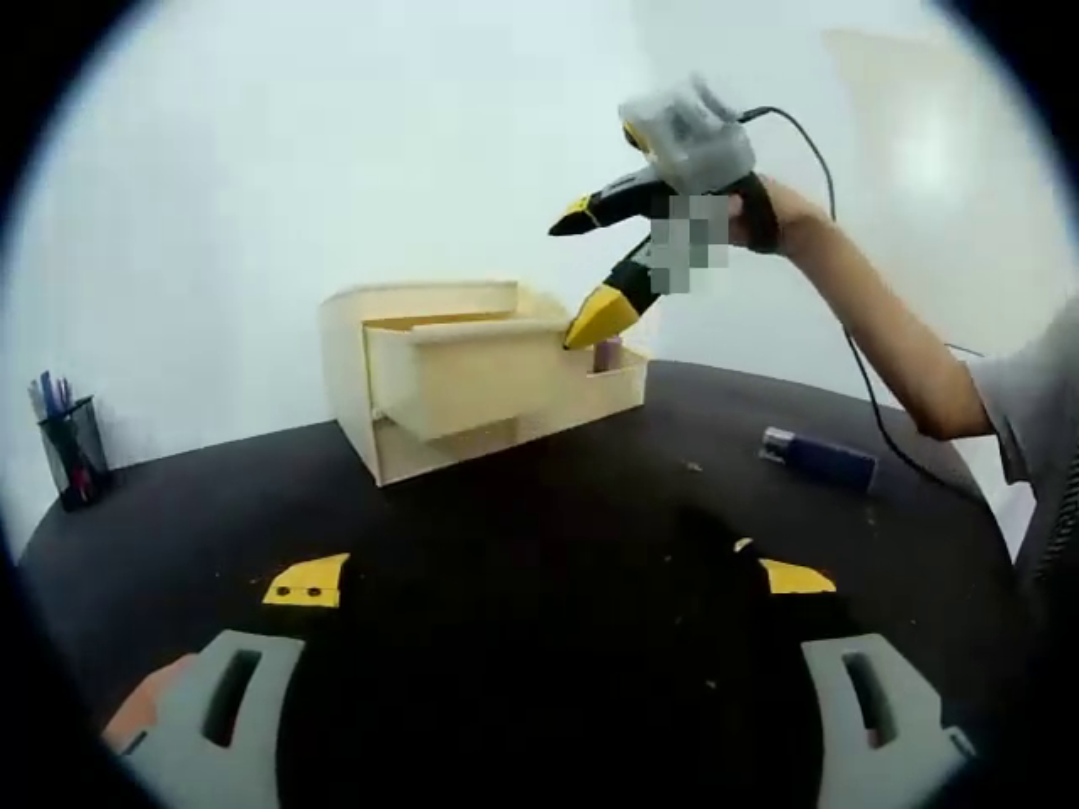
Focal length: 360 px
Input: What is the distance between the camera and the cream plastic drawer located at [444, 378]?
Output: Approximately 18.5 centimeters.
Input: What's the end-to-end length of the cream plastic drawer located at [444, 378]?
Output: close to 12.3 centimeters
